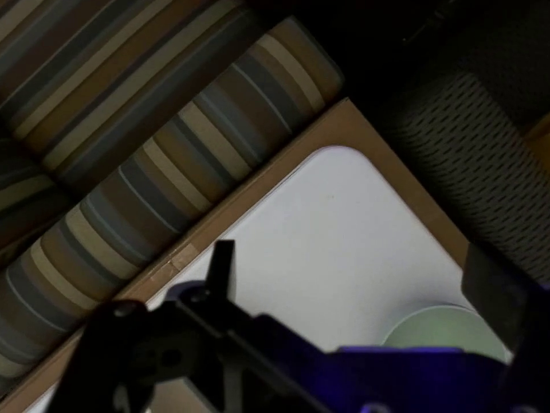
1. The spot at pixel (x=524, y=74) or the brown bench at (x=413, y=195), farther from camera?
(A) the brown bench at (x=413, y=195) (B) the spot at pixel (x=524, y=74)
B
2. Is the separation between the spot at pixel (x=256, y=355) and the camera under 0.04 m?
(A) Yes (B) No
B
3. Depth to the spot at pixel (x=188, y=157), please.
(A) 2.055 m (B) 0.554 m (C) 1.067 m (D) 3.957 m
B
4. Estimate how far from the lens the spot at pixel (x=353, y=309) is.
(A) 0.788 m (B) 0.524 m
B
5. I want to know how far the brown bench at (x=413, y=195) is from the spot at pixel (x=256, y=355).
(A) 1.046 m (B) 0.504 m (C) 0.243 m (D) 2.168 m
B
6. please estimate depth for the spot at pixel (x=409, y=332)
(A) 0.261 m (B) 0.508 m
B
